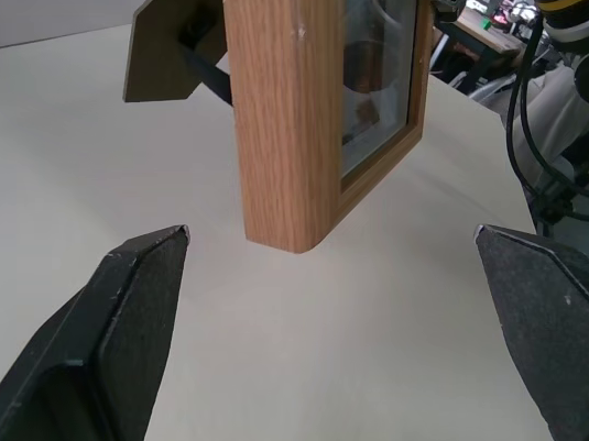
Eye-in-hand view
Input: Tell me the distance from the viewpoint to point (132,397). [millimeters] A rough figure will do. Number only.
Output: 70
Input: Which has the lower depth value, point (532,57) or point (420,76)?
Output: point (420,76)
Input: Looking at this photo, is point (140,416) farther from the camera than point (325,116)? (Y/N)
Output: N
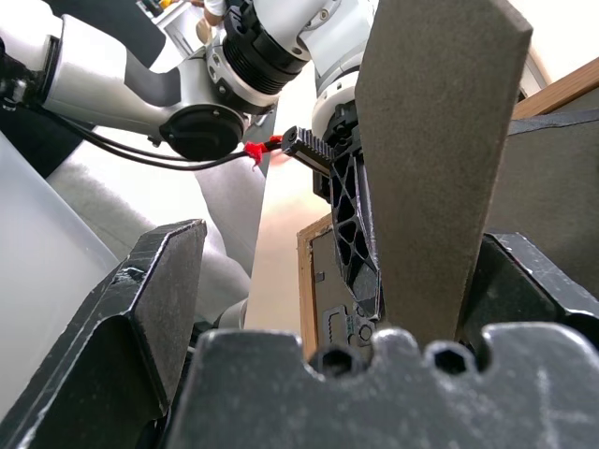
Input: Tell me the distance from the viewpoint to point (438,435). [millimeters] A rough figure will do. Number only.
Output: 40
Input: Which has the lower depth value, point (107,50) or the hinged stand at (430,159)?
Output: hinged stand at (430,159)
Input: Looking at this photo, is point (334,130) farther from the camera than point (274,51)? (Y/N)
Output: N
